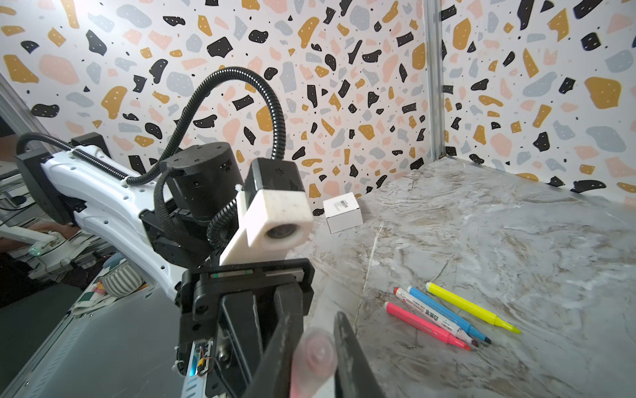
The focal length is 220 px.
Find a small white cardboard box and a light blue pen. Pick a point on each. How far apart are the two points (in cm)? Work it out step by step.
Small white cardboard box: pixel (342, 210), depth ~ 58.6 cm
Light blue pen: pixel (447, 312), depth ~ 34.0 cm
Offset in the image plane ~ 18.4 cm
Depth offset = 58.6 - 34.0 = 24.6 cm
Distance = sqrt(offset in the image plane**2 + depth offset**2) = sqrt(18.4**2 + 24.6**2) = 30.7 cm
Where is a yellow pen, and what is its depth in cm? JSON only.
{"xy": [471, 308], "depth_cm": 33.6}
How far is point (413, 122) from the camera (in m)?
0.75
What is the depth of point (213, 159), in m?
0.19
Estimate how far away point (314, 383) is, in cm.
8.0
